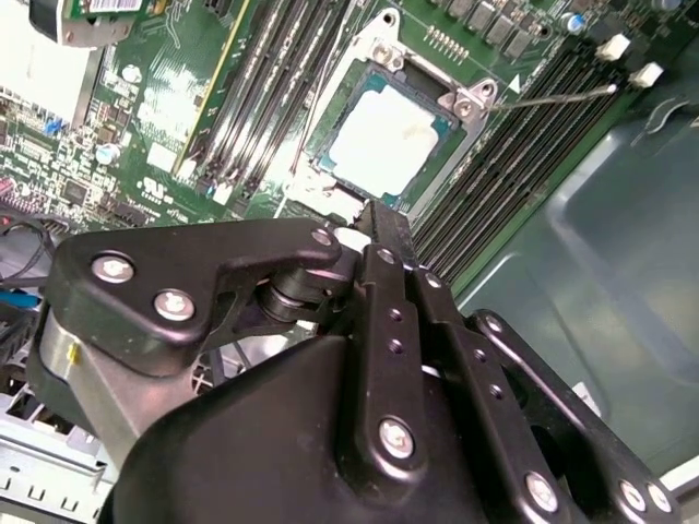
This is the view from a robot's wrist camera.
What's the distance to the cpu at [391, 141] from the camera position? Roughly is fine. Tell me briefly. Answer: The distance between the lens and the cpu at [391, 141] is 212 millimeters.
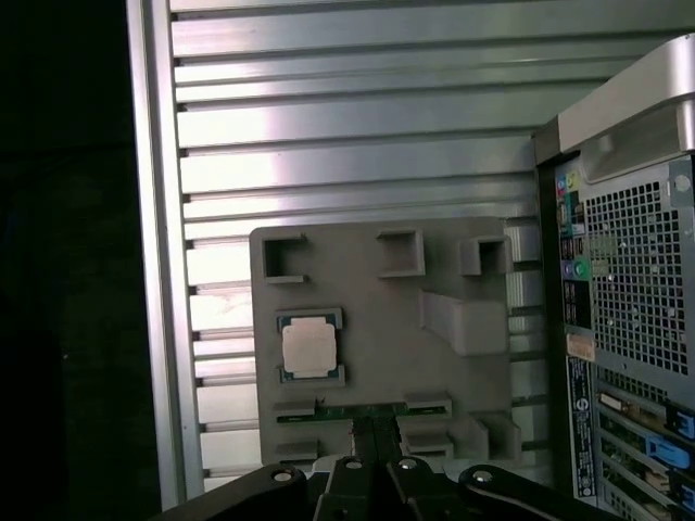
What's the distance to the cpu at [310, 346] from the camera position? Roughly is fine. Tell me briefly. Answer: The distance between the lens and the cpu at [310, 346] is 350 millimeters.
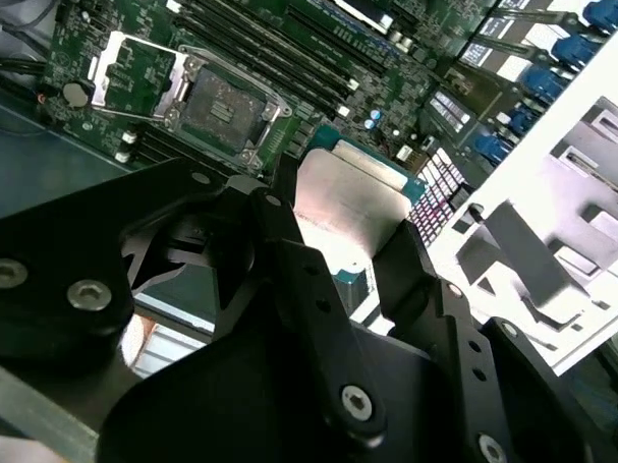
What's the distance to the cpu at [345, 194] from the camera position? Roughly is fine. Tell me briefly. Answer: The distance between the lens and the cpu at [345, 194] is 147 millimeters.
